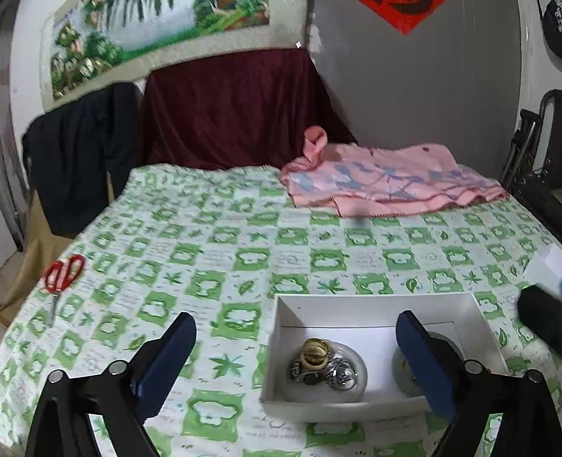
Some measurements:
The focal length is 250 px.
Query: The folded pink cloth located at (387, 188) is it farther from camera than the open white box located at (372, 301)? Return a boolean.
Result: true
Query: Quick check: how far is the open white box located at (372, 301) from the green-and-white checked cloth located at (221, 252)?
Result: 202 millimetres
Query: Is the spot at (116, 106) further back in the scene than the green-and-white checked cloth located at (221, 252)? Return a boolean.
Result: true
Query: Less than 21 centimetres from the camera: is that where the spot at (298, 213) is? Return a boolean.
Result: false
